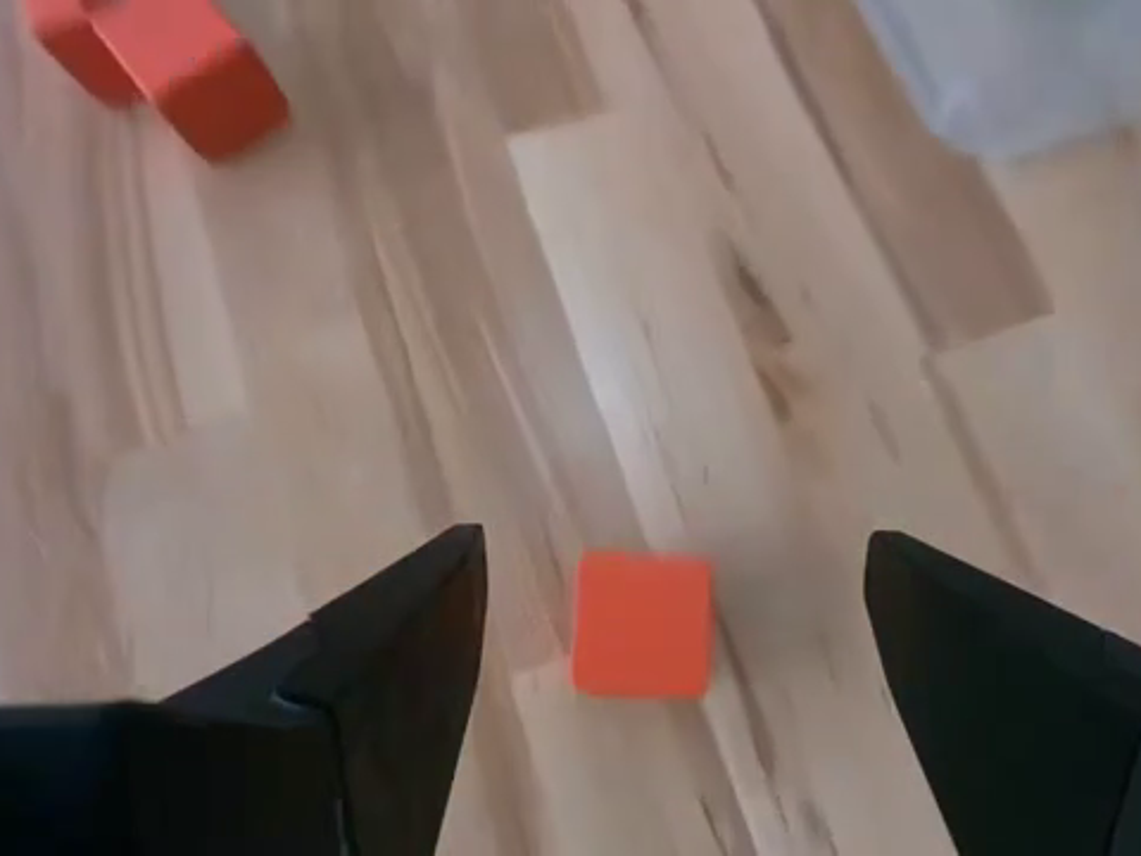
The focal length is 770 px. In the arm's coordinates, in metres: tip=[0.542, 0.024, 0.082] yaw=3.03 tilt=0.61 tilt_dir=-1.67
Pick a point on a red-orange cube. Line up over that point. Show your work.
Red-orange cube: pixel (643, 628)
Where the gripper would land: (679, 593)
Gap right in the picture ≈ -0.008 m
Gap up in the picture ≈ -0.007 m
Picture right, in the arm's axes = (cos(yaw), sin(yaw)) = (cos(3.03), sin(3.03)) = (-0.994, 0.111)
Picture up, in the arm's axes = (-sin(yaw), cos(yaw)) = (-0.111, -0.994)
Move = gap right * picture right + gap up * picture up = -0.008 * (-0.994, 0.111) + (-0.007) * (-0.111, -0.994) = (0.009, 0.006) m
Target = tip + move = (0.542, 0.024) + (0.009, 0.006) = (0.551, 0.030) m
Distance to move = sqrt(0.009^2 + 0.006^2) = 0.011 m
Lined up before the move (within 0.02 m)? 0.011 < 0.02, so yes
